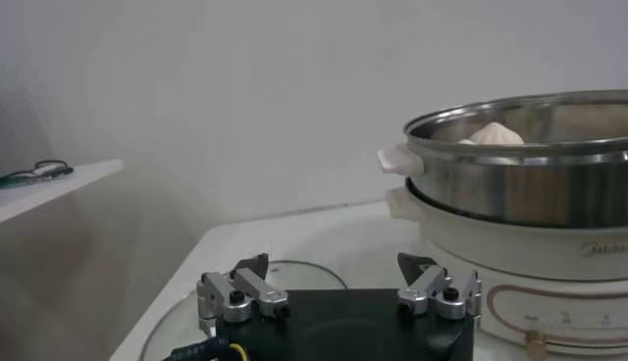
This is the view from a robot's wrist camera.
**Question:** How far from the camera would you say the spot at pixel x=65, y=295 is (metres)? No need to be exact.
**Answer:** about 0.87 metres

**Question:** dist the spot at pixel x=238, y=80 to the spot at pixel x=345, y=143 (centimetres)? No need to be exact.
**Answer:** about 27 centimetres

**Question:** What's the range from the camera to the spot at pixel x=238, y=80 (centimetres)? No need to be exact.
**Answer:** about 68 centimetres

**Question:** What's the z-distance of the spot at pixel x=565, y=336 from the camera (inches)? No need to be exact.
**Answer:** about 11 inches

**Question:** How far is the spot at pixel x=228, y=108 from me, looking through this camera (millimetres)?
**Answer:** about 701 millimetres

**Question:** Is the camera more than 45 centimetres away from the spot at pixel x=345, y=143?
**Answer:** yes

